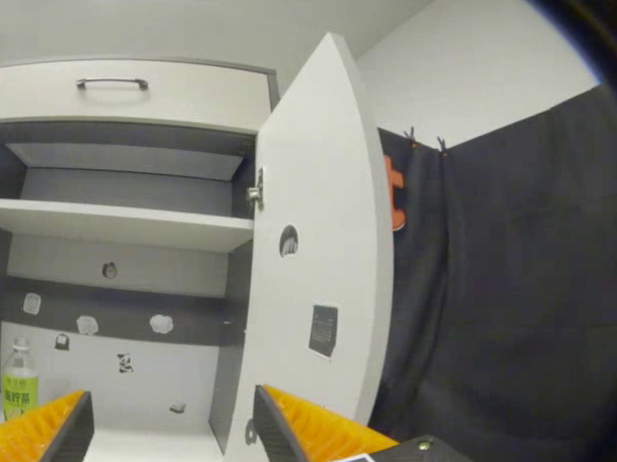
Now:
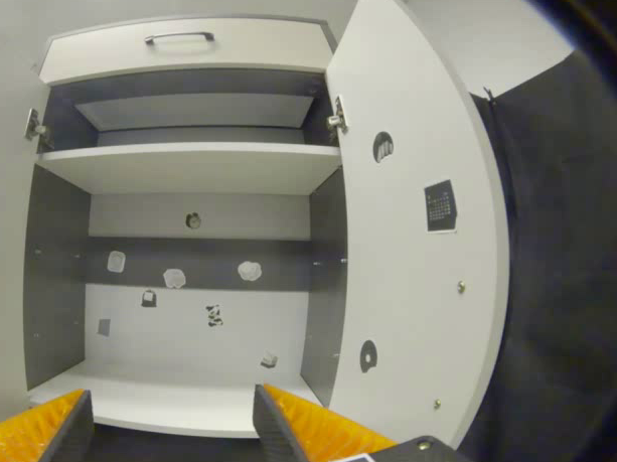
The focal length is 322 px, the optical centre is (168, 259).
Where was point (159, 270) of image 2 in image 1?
[73, 316]
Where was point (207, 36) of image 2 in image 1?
[142, 85]
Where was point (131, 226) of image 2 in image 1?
[49, 271]
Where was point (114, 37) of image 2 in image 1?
[49, 75]
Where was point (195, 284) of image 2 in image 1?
[108, 332]
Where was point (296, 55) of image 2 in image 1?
[230, 113]
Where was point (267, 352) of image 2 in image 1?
[176, 399]
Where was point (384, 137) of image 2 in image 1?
[292, 232]
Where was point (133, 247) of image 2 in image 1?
[49, 291]
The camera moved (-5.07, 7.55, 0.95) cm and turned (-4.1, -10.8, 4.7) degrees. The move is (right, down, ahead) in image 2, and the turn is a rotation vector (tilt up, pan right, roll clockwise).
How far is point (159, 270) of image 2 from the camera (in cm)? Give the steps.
In image 1: (73, 316)
Lens distortion: too large to triangulate
Depth ≈ 71.9 cm
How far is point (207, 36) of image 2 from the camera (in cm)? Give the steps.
In image 1: (142, 85)
Lens distortion: too large to triangulate
Depth ≈ 41.6 cm
